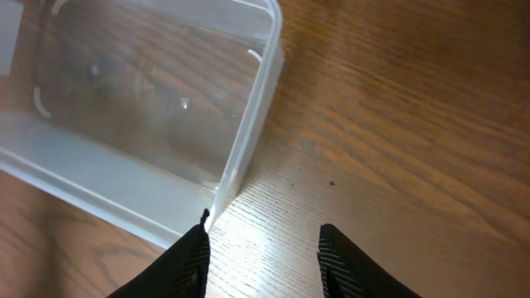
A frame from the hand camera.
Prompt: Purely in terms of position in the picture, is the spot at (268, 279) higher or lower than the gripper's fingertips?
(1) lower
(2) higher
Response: 1

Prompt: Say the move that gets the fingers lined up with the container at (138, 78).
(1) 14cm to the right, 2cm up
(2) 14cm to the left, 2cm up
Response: 2

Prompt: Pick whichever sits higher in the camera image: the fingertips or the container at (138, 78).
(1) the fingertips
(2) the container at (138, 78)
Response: 2

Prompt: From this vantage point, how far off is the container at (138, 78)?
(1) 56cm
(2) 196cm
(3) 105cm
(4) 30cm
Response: 4

